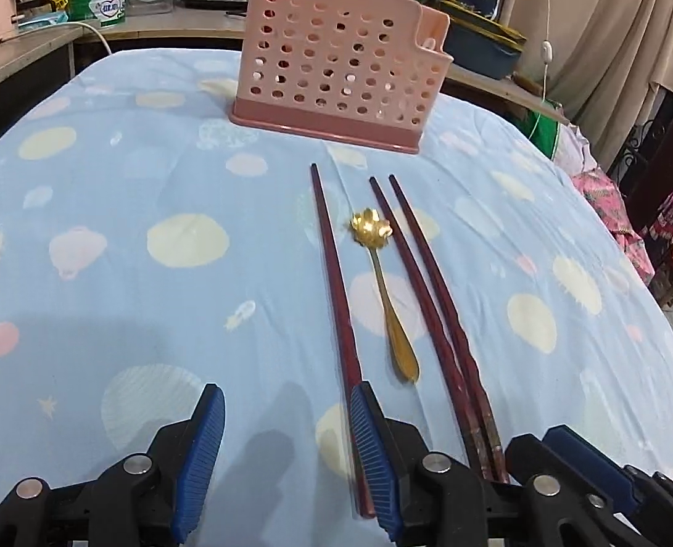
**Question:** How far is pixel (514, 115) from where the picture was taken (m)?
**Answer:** around 0.886 m

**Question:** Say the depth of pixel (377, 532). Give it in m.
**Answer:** around 0.120 m

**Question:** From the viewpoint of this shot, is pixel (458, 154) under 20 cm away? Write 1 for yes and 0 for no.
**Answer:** 0

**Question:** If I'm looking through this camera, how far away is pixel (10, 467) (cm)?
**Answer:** around 9.0 cm

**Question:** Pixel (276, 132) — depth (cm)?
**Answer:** around 31.1 cm

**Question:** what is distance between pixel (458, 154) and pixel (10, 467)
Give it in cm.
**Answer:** around 43.7 cm

